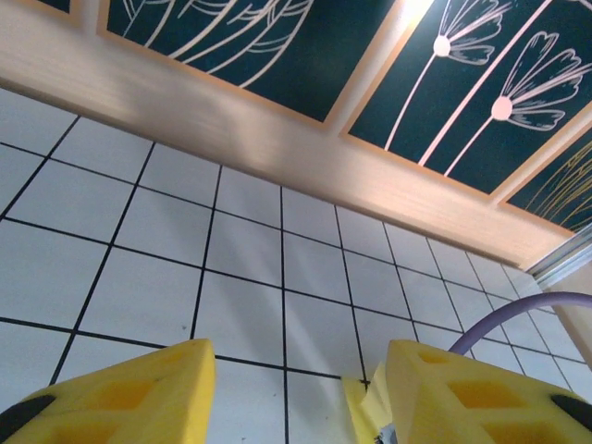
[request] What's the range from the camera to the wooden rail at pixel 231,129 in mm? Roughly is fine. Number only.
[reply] 546
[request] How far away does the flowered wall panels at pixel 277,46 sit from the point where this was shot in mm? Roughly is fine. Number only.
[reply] 471
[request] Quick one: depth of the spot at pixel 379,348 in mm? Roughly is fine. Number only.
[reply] 453
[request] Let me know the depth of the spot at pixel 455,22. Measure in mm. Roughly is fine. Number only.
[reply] 463
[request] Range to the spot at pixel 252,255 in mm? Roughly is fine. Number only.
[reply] 461
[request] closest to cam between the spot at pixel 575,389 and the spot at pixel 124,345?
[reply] spot at pixel 124,345
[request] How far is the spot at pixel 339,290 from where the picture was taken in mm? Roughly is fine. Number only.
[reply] 488
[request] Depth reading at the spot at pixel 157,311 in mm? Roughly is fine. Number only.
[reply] 356
